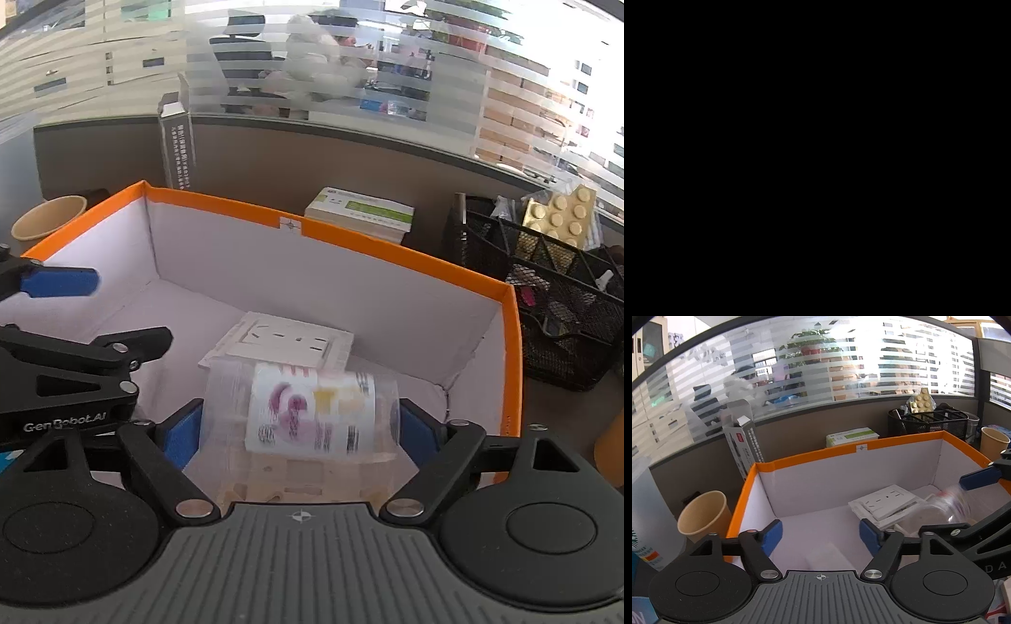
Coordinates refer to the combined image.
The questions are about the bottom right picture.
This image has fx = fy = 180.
Could you work out the distance between the surface at (897, 617) and the orange-rimmed box at (899, 439)? Round it. Use a full sentence.
Answer:
The orange-rimmed box at (899, 439) lies at a distance from the surface at (897, 617) of about 22 centimetres.
How far off is the surface at (954, 471) from the surface at (774, 445)? Round it. Use a full sentence.
Answer:
A straight line from the surface at (774, 445) to the surface at (954, 471) would be 32 centimetres long.
Is the camera closer to the orange-rimmed box at (899, 439) than to the surface at (807, 450)?
Answer:
yes
Which is farther away in this picture, the surface at (897, 617) or the surface at (774, 445)? Use a full sentence.
Answer:
Measured from the camera, the farther of the surface at (897, 617) and the surface at (774, 445) is the surface at (774, 445).
please estimate depth for the surface at (881, 464)
Round it. Answer in a sentence.
Answer:
The distance between the camera and the surface at (881, 464) comes out to 24 centimetres.
Say whether the surface at (797, 453) is located less than 23 centimetres from the camera that shot this.
Answer:
no
Give me the range from the camera to the surface at (706, 487). Round it. Use a full sentence.
Answer:
The camera sees the surface at (706, 487) at a depth of 34 centimetres.
